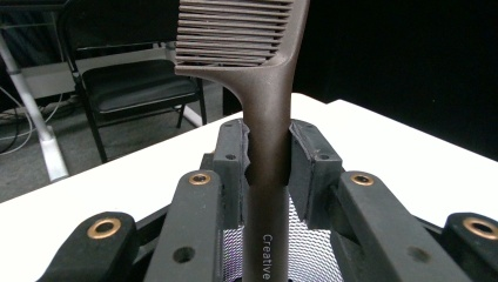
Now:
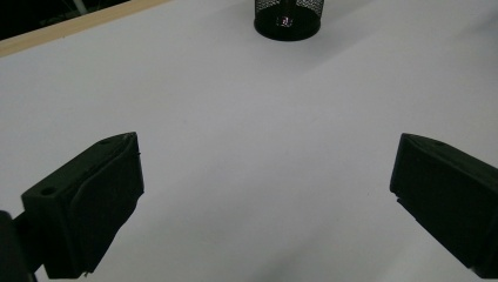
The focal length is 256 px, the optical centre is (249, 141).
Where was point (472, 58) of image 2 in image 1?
out of view
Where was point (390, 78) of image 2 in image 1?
out of view
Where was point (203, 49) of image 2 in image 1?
out of view
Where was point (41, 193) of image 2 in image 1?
on the gripper
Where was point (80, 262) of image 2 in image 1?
on the gripper
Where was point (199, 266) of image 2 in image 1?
out of view
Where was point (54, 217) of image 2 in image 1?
on the gripper
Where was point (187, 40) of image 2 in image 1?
out of view
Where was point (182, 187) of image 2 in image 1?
out of view
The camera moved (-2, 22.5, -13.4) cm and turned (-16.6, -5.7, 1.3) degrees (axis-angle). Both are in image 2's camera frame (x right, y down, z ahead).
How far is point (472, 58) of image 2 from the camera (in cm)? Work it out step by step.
In image 1: out of view, so can't triangulate
Estimated depth ≈ 27.1 cm
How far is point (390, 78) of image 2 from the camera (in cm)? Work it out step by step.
In image 1: out of view, so can't triangulate
Estimated depth ≈ 25.5 cm
